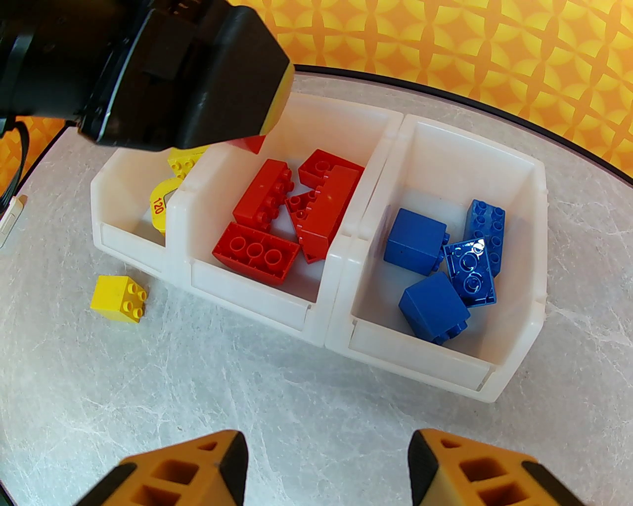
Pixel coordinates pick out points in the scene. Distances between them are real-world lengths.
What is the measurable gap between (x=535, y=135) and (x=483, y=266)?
10.44 inches

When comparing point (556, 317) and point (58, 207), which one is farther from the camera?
point (58, 207)

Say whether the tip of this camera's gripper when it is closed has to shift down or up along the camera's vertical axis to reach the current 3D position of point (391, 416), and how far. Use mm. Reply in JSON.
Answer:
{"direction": "down", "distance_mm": 52}

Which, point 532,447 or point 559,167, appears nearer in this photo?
point 532,447

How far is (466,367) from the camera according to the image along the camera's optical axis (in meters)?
0.181

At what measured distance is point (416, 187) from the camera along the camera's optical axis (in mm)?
281

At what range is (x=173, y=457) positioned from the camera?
2.51 inches

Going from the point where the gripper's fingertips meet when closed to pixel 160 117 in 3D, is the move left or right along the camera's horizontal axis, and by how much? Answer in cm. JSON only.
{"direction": "left", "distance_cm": 5.3}

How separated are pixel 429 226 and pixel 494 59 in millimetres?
282

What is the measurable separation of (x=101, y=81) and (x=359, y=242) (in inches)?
5.92

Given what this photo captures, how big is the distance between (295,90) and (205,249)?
27.4cm

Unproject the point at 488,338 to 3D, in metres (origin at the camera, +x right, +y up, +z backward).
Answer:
(0.123, -0.049, -0.215)

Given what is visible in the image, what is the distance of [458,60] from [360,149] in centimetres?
22.9

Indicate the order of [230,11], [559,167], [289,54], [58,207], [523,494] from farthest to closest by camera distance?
[289,54] → [58,207] → [559,167] → [230,11] → [523,494]

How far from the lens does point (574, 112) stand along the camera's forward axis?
297 millimetres

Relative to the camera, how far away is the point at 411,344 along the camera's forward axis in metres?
0.189

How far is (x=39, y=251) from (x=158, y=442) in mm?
312

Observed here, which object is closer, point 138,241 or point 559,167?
point 138,241

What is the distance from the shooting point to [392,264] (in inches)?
10.16

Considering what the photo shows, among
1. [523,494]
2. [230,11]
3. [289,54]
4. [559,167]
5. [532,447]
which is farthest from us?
[289,54]

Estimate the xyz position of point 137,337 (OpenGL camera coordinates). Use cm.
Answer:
(-15.8, -5.7, -25.2)

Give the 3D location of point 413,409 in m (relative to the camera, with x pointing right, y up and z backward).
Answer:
(0.066, -0.097, -0.212)

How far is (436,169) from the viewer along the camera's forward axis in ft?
0.839

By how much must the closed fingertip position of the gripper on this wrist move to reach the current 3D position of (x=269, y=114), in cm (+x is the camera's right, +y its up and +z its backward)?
(-2.3, 11.2, -3.3)

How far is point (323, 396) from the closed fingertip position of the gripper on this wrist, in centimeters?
13.8

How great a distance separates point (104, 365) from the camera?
242 millimetres

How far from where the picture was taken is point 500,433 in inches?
7.68
